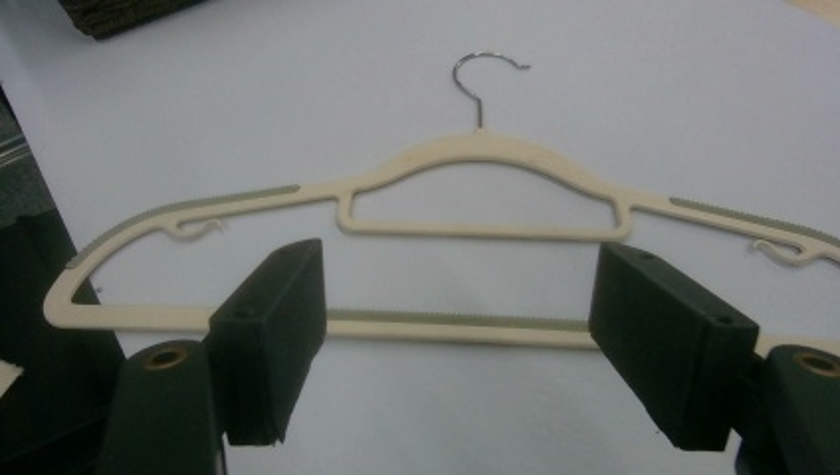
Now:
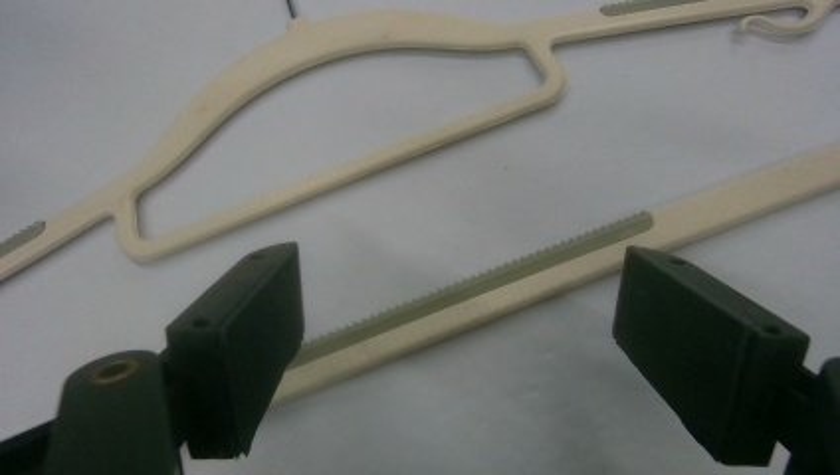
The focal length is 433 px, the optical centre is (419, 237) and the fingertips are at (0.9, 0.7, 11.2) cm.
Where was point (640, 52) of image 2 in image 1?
[685, 234]
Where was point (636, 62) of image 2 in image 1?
[680, 238]
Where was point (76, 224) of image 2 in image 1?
[315, 194]
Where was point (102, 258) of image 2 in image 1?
[322, 219]
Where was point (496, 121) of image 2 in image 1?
[579, 238]
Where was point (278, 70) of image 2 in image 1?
[461, 154]
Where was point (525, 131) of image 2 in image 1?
[595, 251]
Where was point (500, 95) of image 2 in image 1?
[587, 224]
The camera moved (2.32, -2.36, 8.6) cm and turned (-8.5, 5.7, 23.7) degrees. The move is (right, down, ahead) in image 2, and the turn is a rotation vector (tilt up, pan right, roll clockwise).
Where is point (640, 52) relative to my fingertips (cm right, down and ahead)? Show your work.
Same point in image 1: (685, 234)
Lens distortion: small
With the camera's turn undone = (685, 234) rotated by (8.5, -5.7, -23.7) degrees = (601, 76)
Disparity in x = 601 - 640 = -39 px
Pixels from centre = 601 - 419 = 182 px
Depth = (focal length × move right - pixels from centre × move ahead) / disparity = (433 × 2.32 - 182 × 8.6) / (-39) = (1004.56 - 1565.2) / (-39) = -560.64 / (-39) = 14.4 cm
Right of the camera ≈ 7.5 cm
Down from the camera ≈ -6.2 cm
Offset = (right, down, depth) - fingertips = (7.5, -6.2, 14.4) - (0.9, 0.7, 11.2) = (6.6, -6.9, 3.2) cm
Between the fingers? no
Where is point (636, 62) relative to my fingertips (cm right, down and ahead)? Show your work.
Same point in image 1: (680, 238)
Lens distortion: small
With the camera's turn undone = (680, 238) rotated by (8.5, -5.7, -23.7) degrees = (598, 82)
Disparity in x = 598 - 636 = -38 px
Pixels from centre = 598 - 419 = 179 px
Depth = (focal length × move right - pixels from centre × move ahead) / disparity = (433 × 2.32 - 179 × 8.6) / (-38) = (1004.56 - 1539.4) / (-38) = -534.84 / (-38) = 14.1 cm
Right of the camera = (x - centre x) × depth / focal length = (636 - 419) × 14.1 / 433 = 7.1 cm
Down from the camera = (y - centre y) × depth / focal length = (62 - 237) × 14.1 / 433 = -5.7 cm
Offset = (right, down, depth) - fingertips = (7.1, -5.7, 14.1) - (0.9, 0.7, 11.2) = (6.2, -6.4, 2.9) cm
Between the fingers? no
